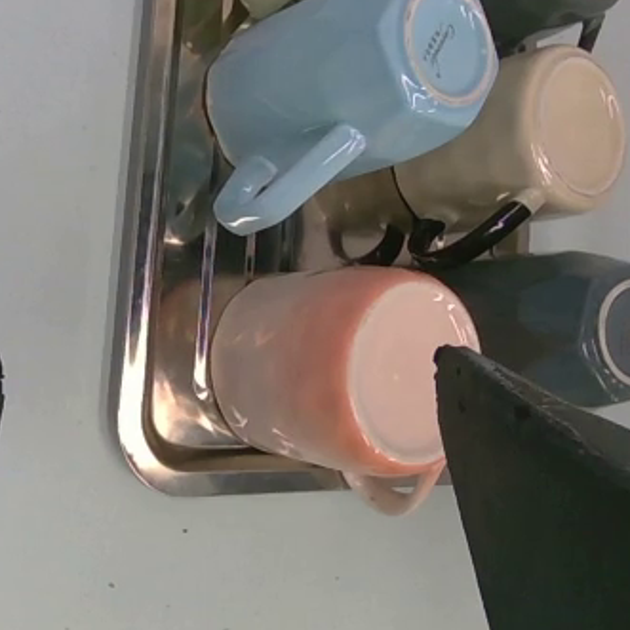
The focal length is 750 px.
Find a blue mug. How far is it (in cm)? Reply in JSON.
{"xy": [358, 80], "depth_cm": 27.1}
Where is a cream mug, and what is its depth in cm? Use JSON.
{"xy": [541, 153], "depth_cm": 34.0}
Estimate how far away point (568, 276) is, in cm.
33.1
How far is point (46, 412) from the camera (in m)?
0.306
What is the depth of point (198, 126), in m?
0.345
